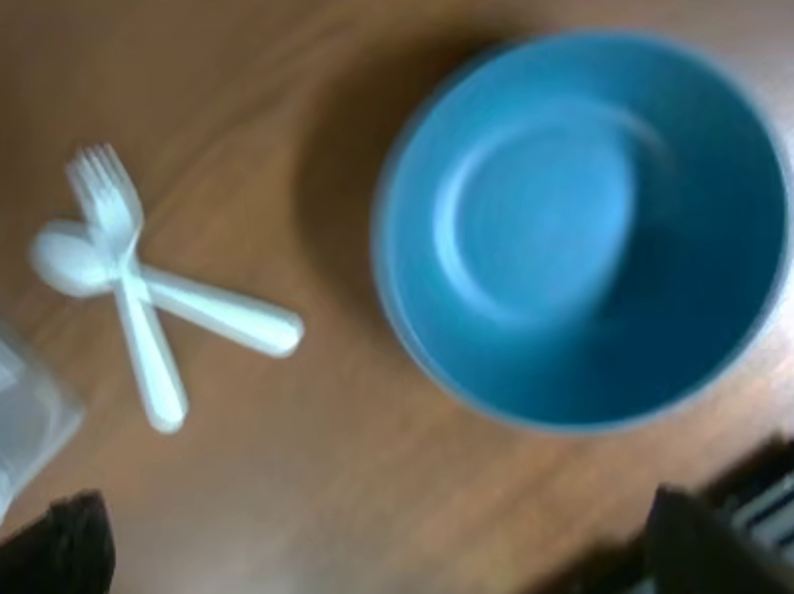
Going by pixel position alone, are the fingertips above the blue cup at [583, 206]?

Nope

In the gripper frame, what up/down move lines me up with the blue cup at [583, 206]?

1.0 inches down

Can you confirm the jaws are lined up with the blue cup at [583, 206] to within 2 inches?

Nope

